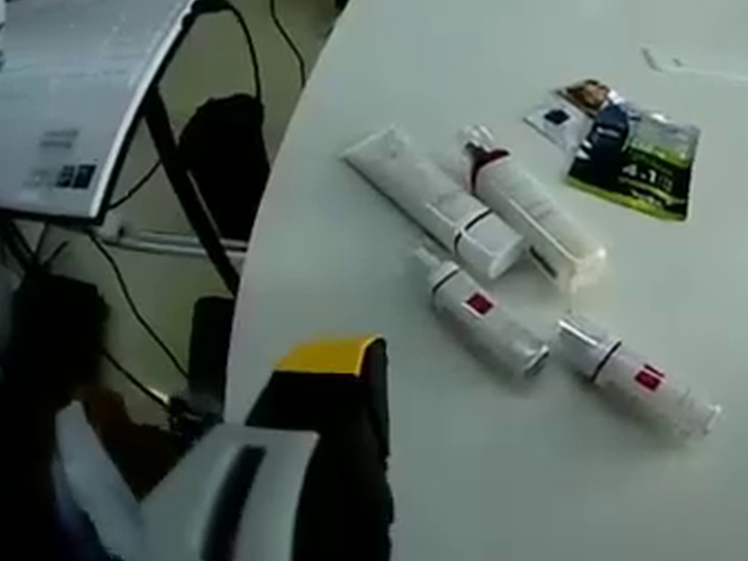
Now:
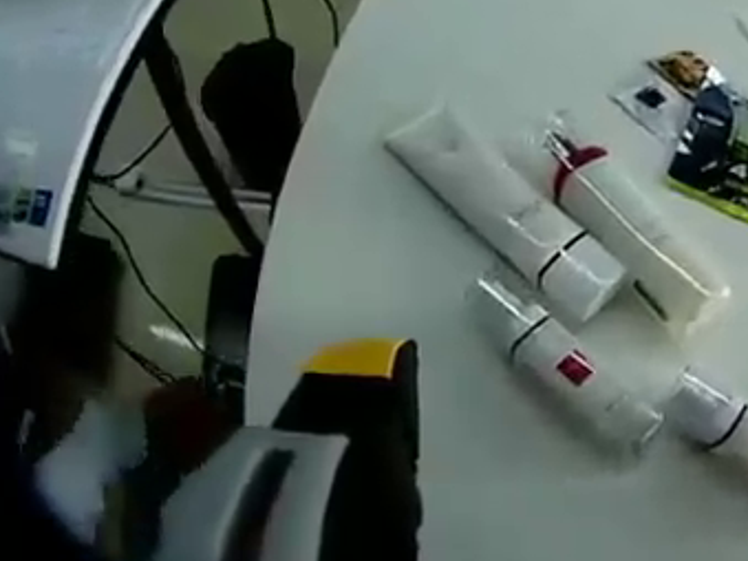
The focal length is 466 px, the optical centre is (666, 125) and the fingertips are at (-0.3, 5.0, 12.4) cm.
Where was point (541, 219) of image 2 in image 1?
[457, 204]
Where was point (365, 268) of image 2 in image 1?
[326, 247]
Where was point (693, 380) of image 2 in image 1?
[571, 322]
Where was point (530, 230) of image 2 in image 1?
[445, 212]
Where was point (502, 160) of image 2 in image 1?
[433, 166]
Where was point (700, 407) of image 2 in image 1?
[577, 339]
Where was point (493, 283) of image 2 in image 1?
[419, 250]
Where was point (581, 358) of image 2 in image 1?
[481, 298]
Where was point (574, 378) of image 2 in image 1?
[477, 311]
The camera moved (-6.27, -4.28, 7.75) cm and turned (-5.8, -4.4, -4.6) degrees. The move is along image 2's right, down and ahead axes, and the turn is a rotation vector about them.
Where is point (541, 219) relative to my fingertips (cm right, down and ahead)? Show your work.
Match in image 1: (457, 204)
Lens distortion: noticeable, but triangulation still works here
Corrected for the turn = (457, 204) rotated by (5.8, 4.4, 4.6) degrees = (497, 140)
Parallax in y = 140 − 219 = -79 px
Pixels from centre = 140 − 125 = 15 px
Depth = (focal length × move down − pixels from centre × move ahead) / parallax = (466 × (-4.28) − 15 × 7.75) / (-79) = (-1994.48 − 116.25) / (-79) = -2110.73 / (-79) = 26.7 cm
Right of the camera ≈ -7.5 cm
Down from the camera ≈ 5.6 cm
From the fingertips = (right, down, depth) − fingertips = (-7.5, 5.6, 26.7) − (-0.3, 5.0, 12.4) = (-7.2, 0.6, 14.3) cm
Between the fingers? no
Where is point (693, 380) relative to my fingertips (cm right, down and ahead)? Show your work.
Match in image 1: (571, 322)
Lens distortion: too large to triangulate
Depth by eye ≈ 22.9 cm
Right of the camera ≈ 1.5 cm
Down from the camera ≈ 14.1 cm
From the fingertips = (right, down, depth) − fingertips = (1.5, 14.1, 22.9) − (-0.3, 5.0, 12.4) = (1.8, 9.1, 10.5) cm
Between the fingers? no
